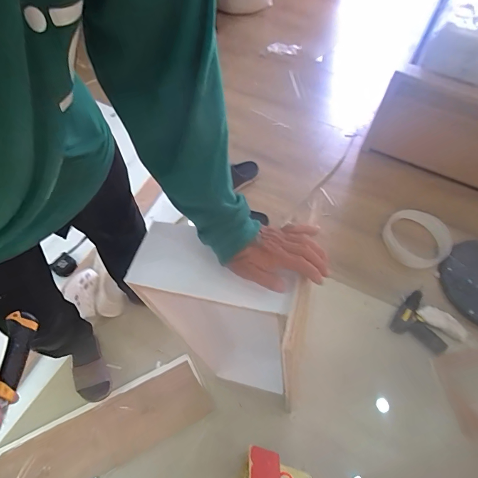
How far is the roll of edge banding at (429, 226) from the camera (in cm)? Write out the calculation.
Opposite edges: (382, 239), (452, 239)
True span: about 28.4 cm
Span in pixels = 452 - 382 = 70 px
Focal length: about 320 px
Depth = focal length * true span / span in pixels = 320 * 28.4 / 70 = 129.8 cm
